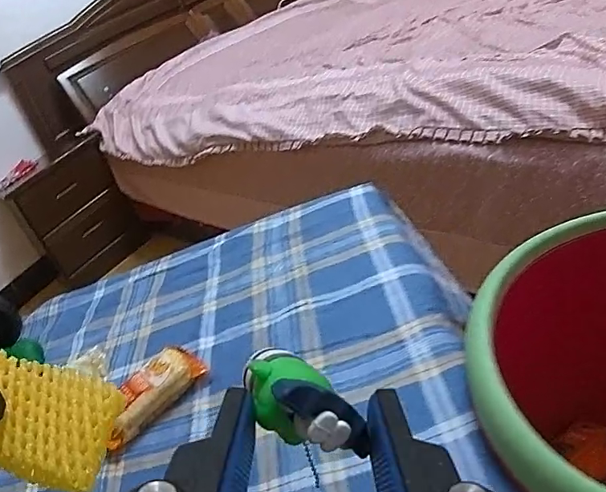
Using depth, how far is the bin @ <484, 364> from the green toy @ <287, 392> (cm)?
around 15.2 centimeters

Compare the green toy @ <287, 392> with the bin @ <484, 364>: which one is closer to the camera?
the green toy

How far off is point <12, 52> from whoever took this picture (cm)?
around 176.7 centimeters

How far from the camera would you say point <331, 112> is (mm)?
around 1005 millimeters

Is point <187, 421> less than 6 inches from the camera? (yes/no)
no

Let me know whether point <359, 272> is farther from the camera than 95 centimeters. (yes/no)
no

